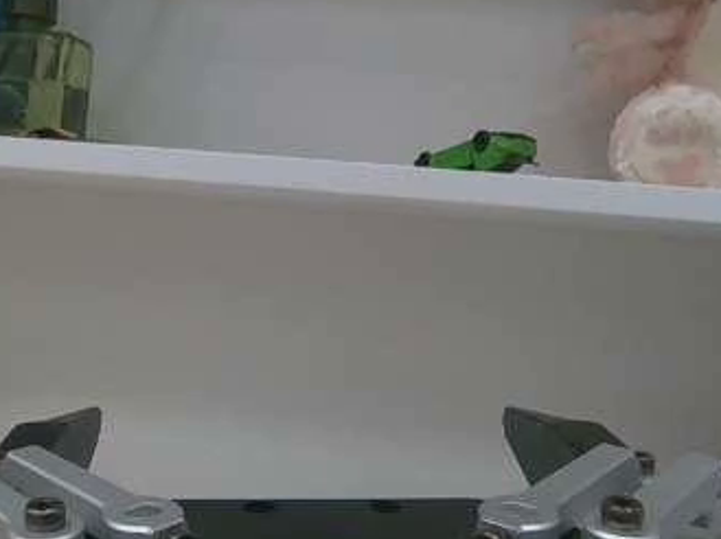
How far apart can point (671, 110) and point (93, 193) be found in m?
0.460

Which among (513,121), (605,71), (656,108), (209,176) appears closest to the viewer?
(209,176)

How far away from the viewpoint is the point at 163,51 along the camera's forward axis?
0.720 metres

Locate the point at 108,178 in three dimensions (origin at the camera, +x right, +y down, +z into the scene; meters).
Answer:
(-0.160, -0.058, 0.530)

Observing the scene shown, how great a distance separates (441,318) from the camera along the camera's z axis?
0.725 meters

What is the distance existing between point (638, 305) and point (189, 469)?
0.395 m

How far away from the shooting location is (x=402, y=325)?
0.725 meters

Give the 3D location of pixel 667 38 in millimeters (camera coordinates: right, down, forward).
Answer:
(211, -161, 616)

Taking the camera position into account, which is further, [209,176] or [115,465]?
[115,465]

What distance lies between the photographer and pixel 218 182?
0.485 metres

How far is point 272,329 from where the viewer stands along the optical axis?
28.59 inches

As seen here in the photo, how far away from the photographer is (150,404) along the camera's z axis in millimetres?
729

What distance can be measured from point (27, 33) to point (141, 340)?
0.273 meters

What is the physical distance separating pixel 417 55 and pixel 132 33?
24.5cm

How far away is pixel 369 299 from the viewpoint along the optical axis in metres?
0.725

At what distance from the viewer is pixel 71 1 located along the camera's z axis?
0.720 metres

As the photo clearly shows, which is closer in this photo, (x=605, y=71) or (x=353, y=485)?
(x=605, y=71)

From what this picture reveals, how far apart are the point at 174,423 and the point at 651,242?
42.1cm

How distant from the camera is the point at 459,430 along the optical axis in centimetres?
72.8

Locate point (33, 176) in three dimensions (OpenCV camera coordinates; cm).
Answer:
(-22.8, -6.5, 57.6)

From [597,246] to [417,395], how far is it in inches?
7.46

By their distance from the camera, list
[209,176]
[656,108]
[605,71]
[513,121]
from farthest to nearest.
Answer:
[513,121] → [605,71] → [656,108] → [209,176]

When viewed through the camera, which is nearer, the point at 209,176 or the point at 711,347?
the point at 209,176
